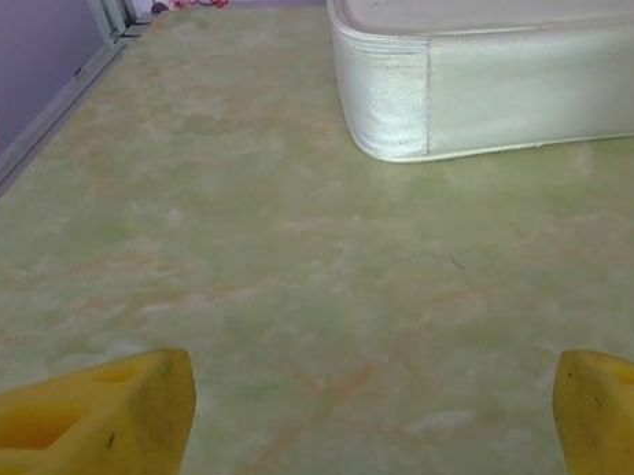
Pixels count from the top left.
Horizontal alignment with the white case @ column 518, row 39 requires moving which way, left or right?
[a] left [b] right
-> b
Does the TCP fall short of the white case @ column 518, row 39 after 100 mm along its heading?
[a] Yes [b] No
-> a
